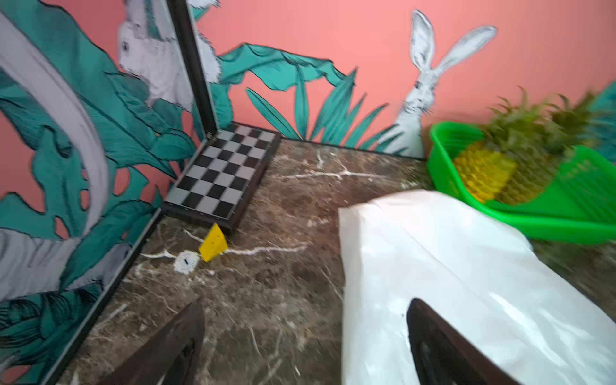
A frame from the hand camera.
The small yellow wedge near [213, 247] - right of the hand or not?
no
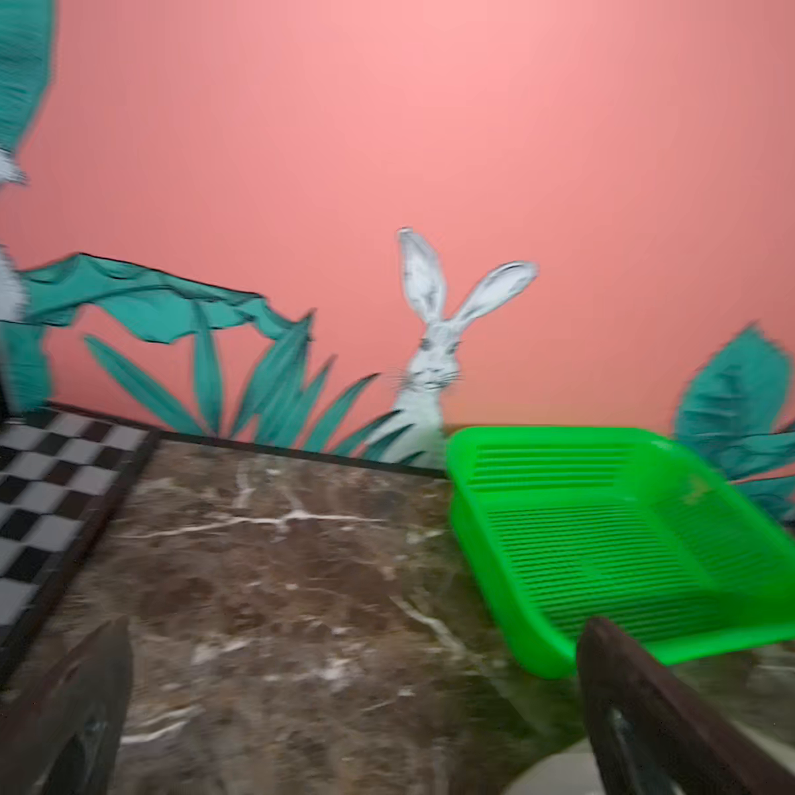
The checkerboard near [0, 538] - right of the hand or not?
no
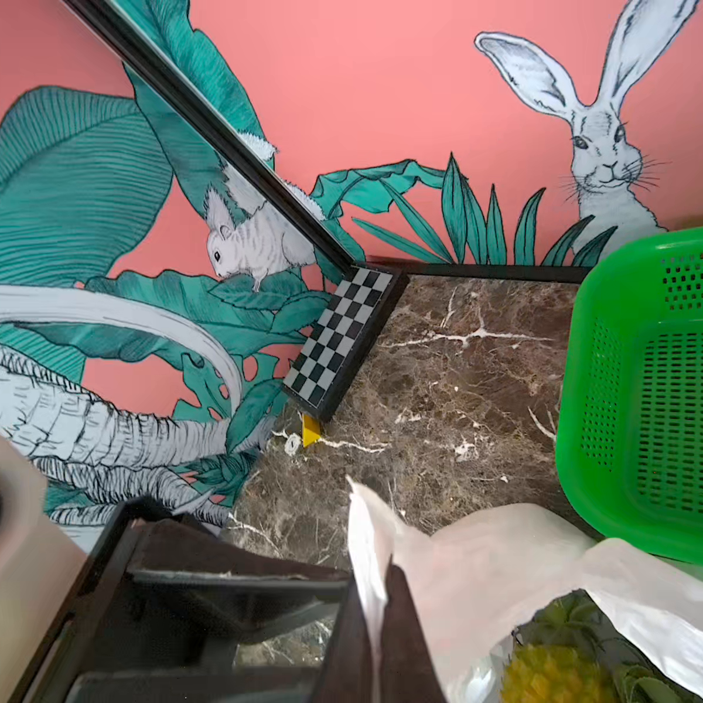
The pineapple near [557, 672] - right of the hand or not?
yes
